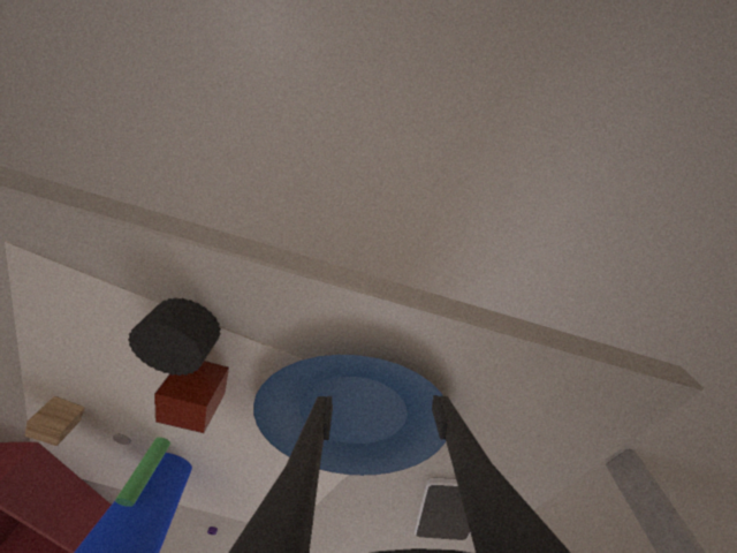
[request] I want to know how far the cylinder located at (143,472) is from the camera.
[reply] 31.1 cm, roughly.
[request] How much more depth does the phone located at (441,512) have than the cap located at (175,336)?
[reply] That's about 17.4 cm.
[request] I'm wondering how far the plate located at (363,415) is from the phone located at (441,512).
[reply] About 21.6 cm apart.
